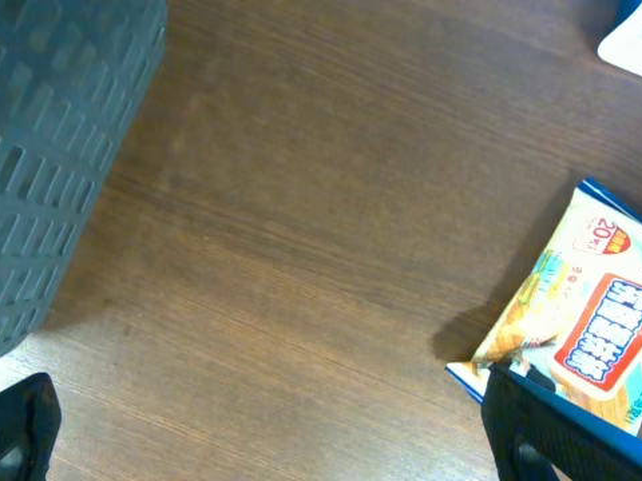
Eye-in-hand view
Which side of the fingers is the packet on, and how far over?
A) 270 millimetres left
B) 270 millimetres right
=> B) 270 millimetres right
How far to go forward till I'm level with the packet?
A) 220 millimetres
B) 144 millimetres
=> A) 220 millimetres
